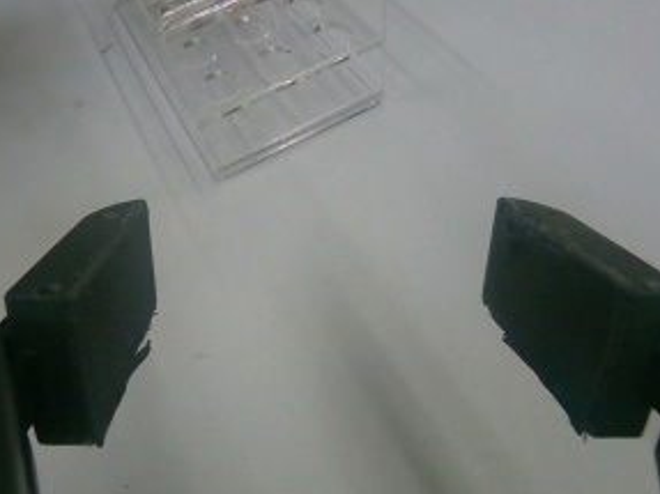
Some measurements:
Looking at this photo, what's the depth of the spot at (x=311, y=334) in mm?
168 millimetres
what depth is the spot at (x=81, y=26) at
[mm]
264 millimetres
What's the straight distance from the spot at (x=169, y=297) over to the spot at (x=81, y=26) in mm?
184 millimetres
